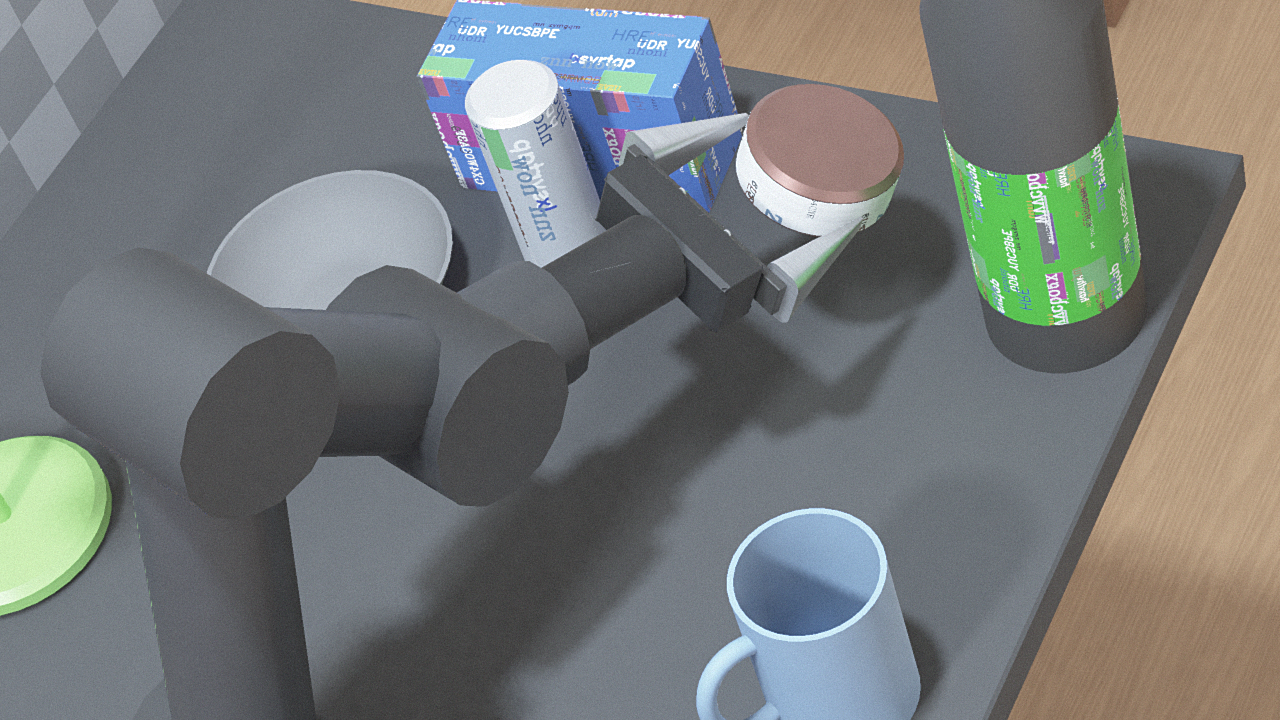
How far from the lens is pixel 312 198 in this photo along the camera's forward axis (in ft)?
5.443

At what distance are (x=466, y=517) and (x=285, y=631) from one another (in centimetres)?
28.2

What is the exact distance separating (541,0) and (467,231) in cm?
154.7

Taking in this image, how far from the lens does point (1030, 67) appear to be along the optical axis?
4.297 ft

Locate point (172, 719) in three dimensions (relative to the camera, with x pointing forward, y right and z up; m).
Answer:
(1.278, -0.216, -0.166)

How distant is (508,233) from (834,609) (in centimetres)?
37.0

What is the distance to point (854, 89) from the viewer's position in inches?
65.15

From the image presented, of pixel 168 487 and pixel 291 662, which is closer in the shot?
pixel 168 487

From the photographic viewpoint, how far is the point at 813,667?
1.297 metres

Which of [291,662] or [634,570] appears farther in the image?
[634,570]

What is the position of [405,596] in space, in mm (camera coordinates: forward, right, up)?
(1485, -126, -127)

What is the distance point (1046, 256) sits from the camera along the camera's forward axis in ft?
4.622

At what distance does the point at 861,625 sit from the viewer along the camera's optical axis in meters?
1.286

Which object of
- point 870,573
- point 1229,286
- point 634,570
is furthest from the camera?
point 1229,286

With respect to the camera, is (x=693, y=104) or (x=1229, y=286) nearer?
(x=693, y=104)

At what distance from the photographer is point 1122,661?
7.929ft

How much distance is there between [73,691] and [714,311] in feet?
1.359

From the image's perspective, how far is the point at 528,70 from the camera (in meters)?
1.531

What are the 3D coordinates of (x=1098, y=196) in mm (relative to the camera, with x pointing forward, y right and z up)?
(1389, 230, 82)

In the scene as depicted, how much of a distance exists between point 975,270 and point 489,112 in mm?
279

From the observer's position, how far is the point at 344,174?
1.653m

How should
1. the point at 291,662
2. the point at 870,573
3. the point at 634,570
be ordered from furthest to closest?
the point at 634,570 > the point at 870,573 > the point at 291,662
